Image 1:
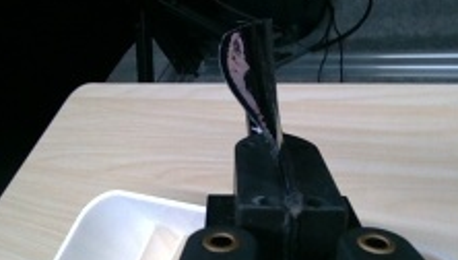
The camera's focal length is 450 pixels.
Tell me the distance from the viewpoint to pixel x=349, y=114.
About 14 inches

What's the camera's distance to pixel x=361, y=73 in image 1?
About 46 inches

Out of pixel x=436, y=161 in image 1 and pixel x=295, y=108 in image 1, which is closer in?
Pixel x=436, y=161 in image 1

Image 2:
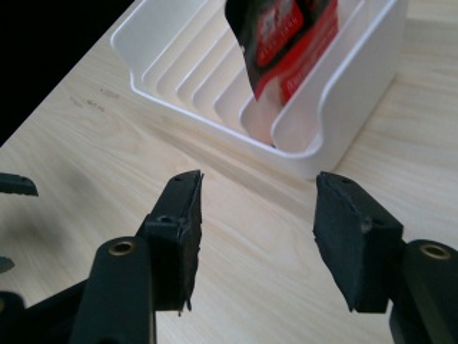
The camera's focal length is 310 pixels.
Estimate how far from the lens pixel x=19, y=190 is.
About 11 inches

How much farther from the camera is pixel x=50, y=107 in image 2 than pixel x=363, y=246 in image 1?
16 inches

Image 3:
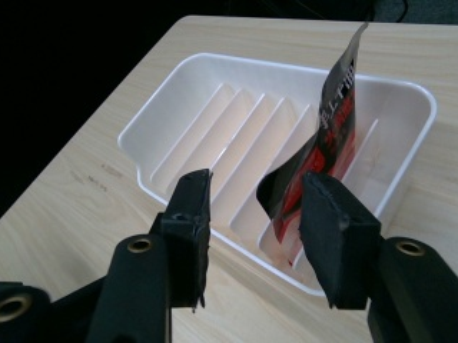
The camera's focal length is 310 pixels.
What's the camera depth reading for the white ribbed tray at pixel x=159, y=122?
About 12 inches

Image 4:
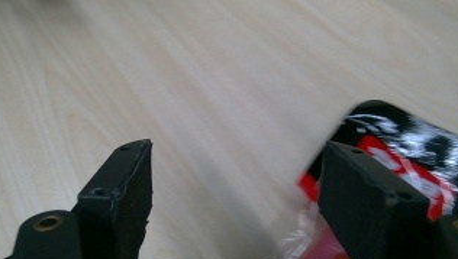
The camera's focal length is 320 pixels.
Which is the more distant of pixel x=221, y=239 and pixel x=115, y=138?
Pixel x=115, y=138

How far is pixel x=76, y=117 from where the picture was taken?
About 7 inches

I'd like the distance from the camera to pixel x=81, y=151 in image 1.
About 19 inches

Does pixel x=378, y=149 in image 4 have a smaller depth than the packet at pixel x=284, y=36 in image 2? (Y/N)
Y

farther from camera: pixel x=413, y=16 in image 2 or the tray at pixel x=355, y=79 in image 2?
Pixel x=413, y=16 in image 2

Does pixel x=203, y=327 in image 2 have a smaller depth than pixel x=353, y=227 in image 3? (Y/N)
N

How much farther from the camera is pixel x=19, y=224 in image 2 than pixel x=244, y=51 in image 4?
7 inches

